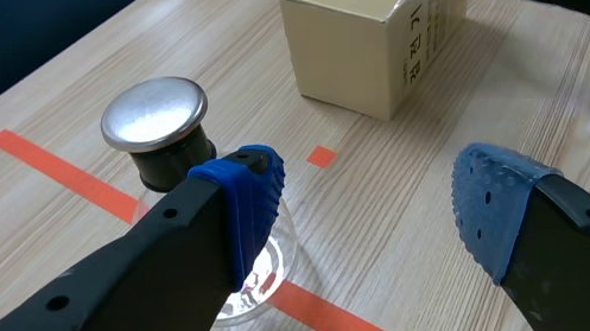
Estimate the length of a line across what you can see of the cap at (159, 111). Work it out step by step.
Physical size ≈ 4.8 cm
Opposite edges: (104, 139), (202, 90)
Size in pixels = √((202 − 104)² + (139 − 90)²) = 110 px
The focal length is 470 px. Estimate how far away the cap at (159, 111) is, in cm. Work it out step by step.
Distance from the camera = focal length × physical size ÷ size in pixels = 470 × 4.8 ÷ 110 = 20.5 cm
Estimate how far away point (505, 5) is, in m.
0.500
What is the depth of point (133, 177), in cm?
40.5
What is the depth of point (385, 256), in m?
0.318
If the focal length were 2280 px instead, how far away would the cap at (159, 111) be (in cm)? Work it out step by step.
Distance from the camera = focal length × physical size ÷ size in pixels = 2280 × 4.8 ÷ 110 = 99.5 cm
